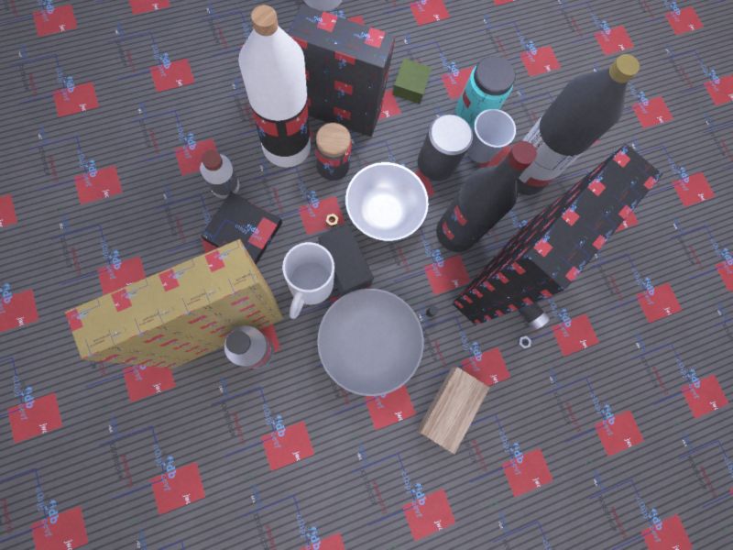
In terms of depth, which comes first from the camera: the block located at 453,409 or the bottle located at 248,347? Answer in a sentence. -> Comparing the block located at 453,409 and the bottle located at 248,347, the smaller distance from the camera belongs to the bottle.
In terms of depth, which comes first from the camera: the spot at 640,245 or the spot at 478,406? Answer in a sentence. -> Comparing the spot at 640,245 and the spot at 478,406, the smaller distance from the camera belongs to the spot at 478,406.
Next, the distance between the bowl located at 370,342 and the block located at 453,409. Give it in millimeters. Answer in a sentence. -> In the real scene, the bowl located at 370,342 and the block located at 453,409 are separated by 170 mm, point to point.
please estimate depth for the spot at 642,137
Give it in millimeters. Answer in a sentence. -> Relative to the camera, the spot at 642,137 sits at a depth of 924 mm.
